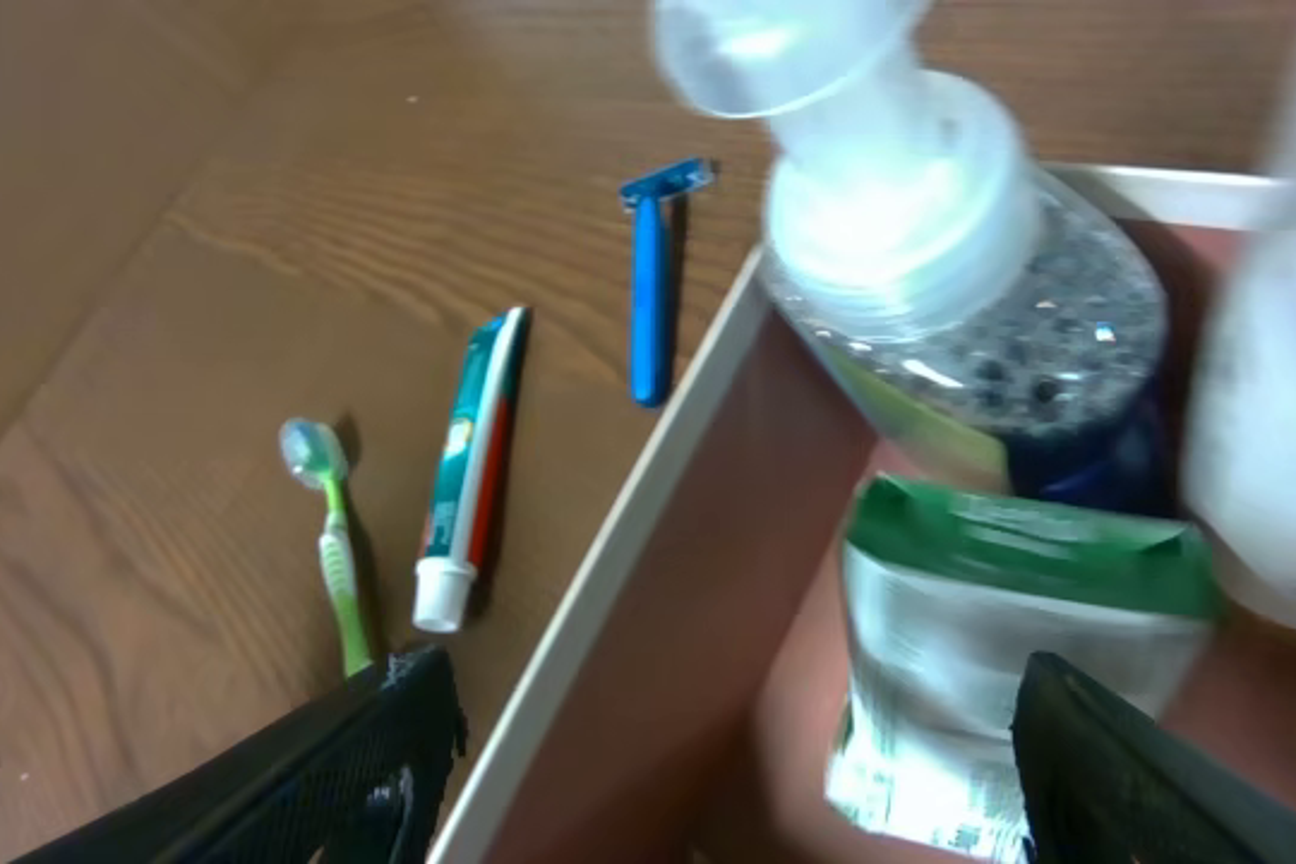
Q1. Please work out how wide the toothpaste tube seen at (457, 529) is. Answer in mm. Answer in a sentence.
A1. From the image, the width of the toothpaste tube seen at (457, 529) is estimated at 25 mm.

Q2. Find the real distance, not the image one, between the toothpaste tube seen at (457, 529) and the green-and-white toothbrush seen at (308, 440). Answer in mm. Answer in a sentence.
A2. From the toothpaste tube seen at (457, 529) to the green-and-white toothbrush seen at (308, 440) it is 124 mm.

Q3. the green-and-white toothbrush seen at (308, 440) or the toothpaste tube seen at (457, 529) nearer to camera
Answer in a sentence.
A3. Checking the green-and-white toothbrush seen at (308, 440) against the toothpaste tube seen at (457, 529), the one with less depth is the toothpaste tube.

